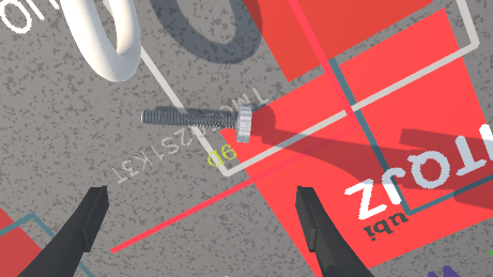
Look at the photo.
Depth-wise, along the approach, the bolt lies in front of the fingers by 2.8 inches.
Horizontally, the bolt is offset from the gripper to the left.
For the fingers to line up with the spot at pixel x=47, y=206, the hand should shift 3.8 inches to the left.
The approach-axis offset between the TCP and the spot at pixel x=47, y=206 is 3.3 inches.
